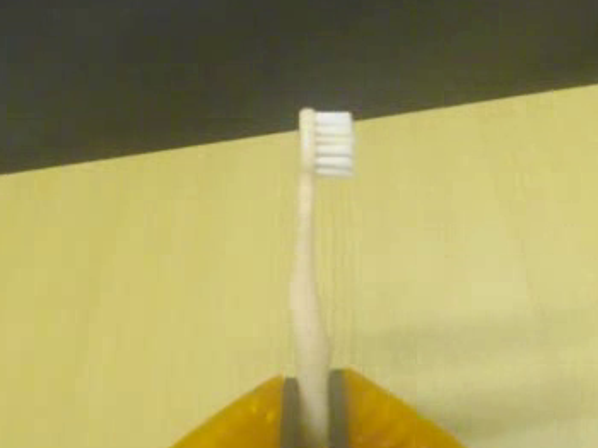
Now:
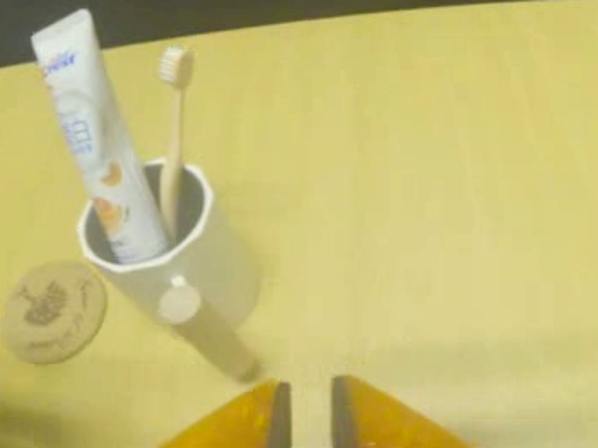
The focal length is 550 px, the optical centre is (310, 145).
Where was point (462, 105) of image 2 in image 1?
out of view
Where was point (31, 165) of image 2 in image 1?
[62, 331]
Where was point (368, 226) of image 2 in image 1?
[592, 428]
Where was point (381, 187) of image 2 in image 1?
[597, 368]
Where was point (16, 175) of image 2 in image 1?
[42, 345]
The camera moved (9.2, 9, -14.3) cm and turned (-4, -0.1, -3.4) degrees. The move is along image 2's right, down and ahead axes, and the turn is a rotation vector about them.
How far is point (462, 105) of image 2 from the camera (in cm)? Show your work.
In image 1: out of view, so can't triangulate
Depth by eye ≈ 43.8 cm
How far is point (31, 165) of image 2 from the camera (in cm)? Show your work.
In image 1: (62, 331)
Lens distortion: too large to triangulate
Depth by eye ≈ 48.5 cm
